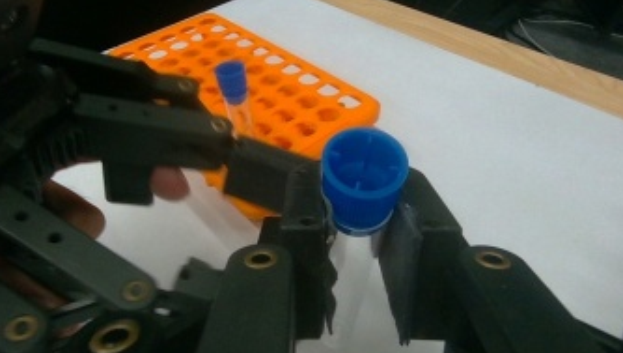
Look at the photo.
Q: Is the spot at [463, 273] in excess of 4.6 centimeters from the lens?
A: yes
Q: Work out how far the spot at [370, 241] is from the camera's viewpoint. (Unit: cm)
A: 9.2
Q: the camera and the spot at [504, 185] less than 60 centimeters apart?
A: yes
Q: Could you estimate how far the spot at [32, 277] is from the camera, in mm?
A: 95
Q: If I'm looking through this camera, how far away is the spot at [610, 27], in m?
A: 1.367
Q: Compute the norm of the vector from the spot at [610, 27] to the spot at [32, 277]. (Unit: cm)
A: 175.6
